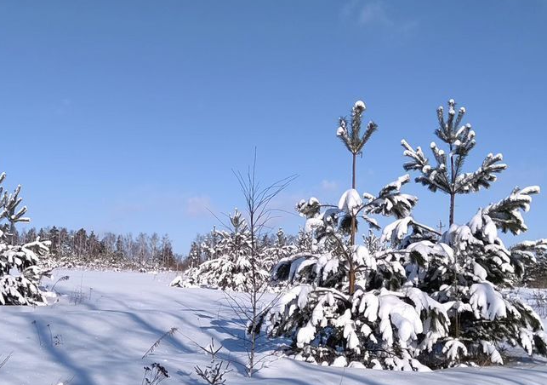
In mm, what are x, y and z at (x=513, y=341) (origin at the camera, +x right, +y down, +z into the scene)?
(3235, 2065, 7912)

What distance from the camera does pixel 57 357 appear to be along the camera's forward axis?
18.5ft

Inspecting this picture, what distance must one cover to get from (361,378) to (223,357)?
1.98 m

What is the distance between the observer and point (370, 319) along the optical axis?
6.73 metres

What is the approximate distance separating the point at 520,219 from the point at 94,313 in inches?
271

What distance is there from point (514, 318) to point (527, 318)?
25 cm

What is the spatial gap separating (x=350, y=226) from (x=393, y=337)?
5.22 feet

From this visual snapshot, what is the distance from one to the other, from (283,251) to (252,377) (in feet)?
70.4

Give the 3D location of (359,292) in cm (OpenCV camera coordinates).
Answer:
(107, 130, 716)

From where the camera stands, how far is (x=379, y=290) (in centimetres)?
725

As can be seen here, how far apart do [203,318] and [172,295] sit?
5.17 metres

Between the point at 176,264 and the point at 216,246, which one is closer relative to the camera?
the point at 216,246

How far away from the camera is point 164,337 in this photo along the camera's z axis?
820 cm

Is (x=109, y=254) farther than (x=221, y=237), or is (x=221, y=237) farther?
(x=109, y=254)

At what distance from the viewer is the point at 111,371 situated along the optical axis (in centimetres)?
528

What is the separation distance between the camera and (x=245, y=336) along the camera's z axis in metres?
9.48

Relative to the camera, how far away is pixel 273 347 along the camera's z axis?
8503mm

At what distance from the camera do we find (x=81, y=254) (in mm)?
50218

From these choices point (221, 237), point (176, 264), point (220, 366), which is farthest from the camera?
point (176, 264)

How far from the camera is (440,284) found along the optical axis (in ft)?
27.7

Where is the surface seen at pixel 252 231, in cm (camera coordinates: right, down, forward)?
(-28, 49, 673)

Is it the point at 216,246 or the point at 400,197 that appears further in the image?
the point at 216,246

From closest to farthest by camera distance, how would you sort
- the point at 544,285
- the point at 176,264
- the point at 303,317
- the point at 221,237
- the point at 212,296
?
the point at 303,317
the point at 212,296
the point at 221,237
the point at 544,285
the point at 176,264
